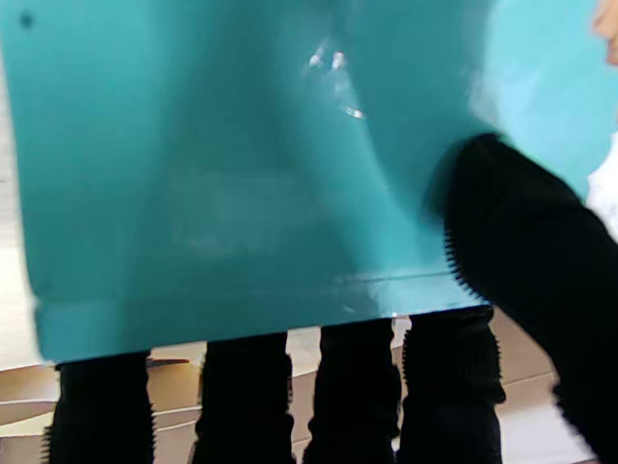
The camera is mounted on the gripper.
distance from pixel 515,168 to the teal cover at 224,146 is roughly 5 centimetres
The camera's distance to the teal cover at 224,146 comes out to 8 centimetres.
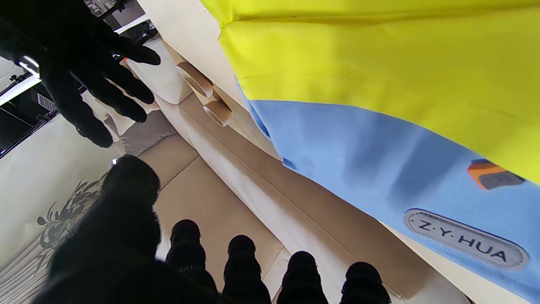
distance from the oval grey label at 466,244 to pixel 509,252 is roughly 2 centimetres
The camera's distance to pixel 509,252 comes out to 13 centimetres.
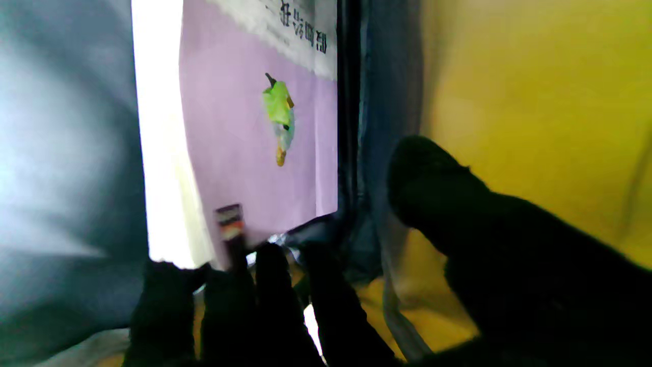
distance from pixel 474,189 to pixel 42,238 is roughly 16 centimetres
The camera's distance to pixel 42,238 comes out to 12 centimetres.
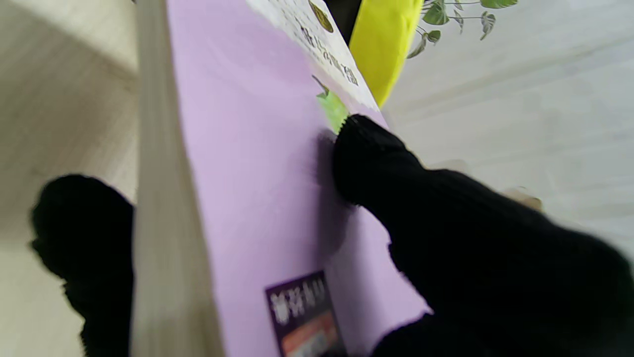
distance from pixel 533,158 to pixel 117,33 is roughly 67 centimetres
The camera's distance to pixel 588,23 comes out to 60 centimetres.
